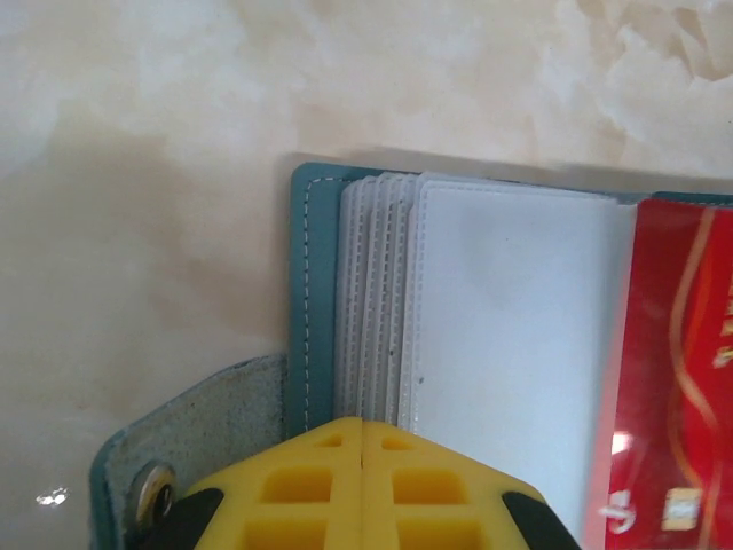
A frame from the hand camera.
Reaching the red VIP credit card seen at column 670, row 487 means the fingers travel seventy-seven millimetres right, twenty-three millimetres down and eight millimetres forward.
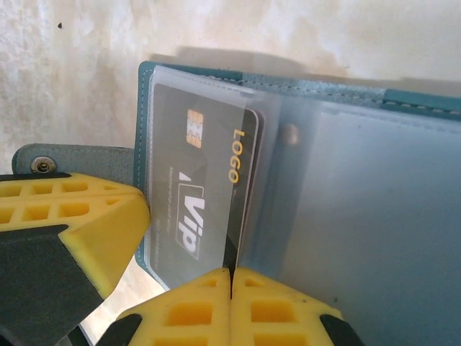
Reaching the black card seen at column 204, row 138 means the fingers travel nine millimetres left, forty-three millimetres up and twenty millimetres forward.
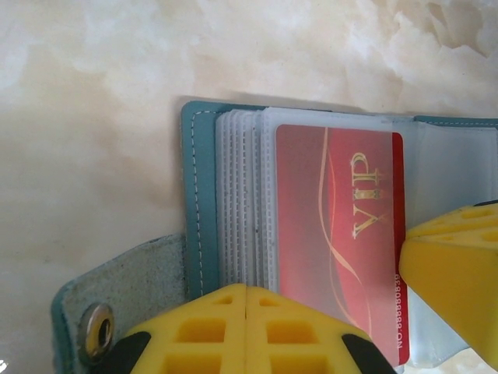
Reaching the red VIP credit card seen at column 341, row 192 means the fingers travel thirty-two millimetres right, twenty-six millimetres up and twenty-three millimetres forward.
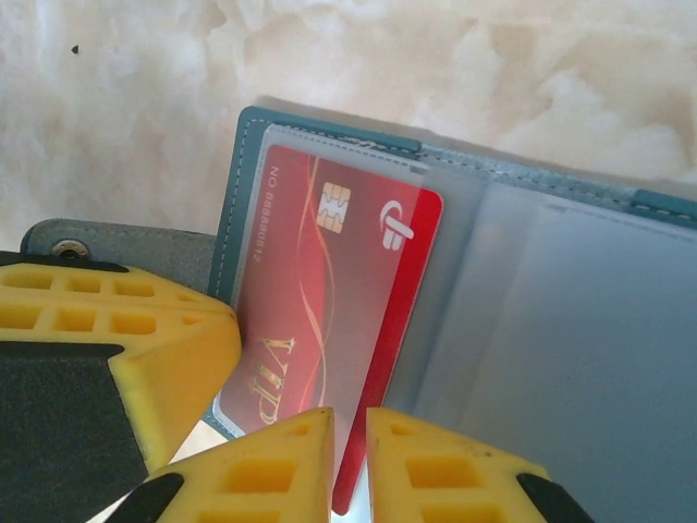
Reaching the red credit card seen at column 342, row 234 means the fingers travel two millimetres left, thirty-four millimetres up and twenty-seven millimetres forward.
